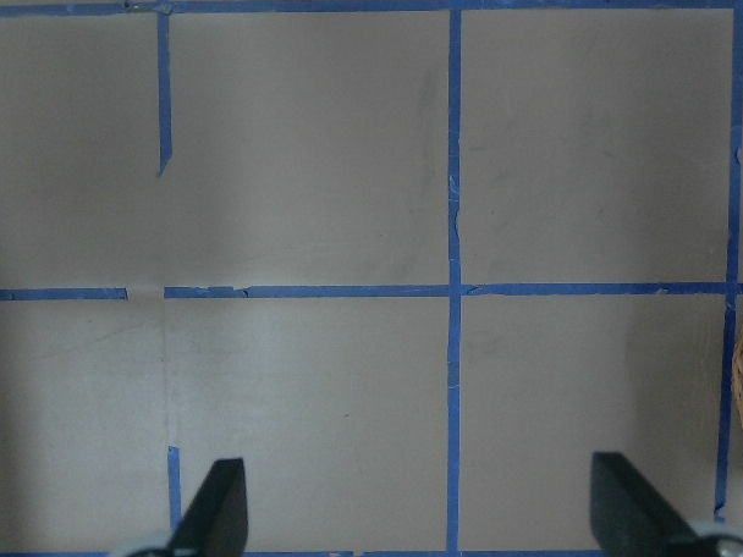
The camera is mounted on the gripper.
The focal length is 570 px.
the shallow oval light-brown wicker basket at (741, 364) left-right relation to gripper = Right.
forward gap from the jaw tips along the approach axis to the shallow oval light-brown wicker basket = 31 cm.
